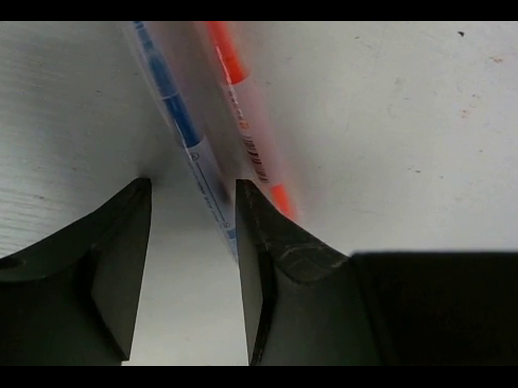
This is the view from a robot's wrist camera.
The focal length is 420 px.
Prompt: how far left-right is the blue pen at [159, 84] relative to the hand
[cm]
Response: 0.8 left

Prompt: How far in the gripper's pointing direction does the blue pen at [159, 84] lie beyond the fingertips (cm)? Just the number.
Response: 0.6

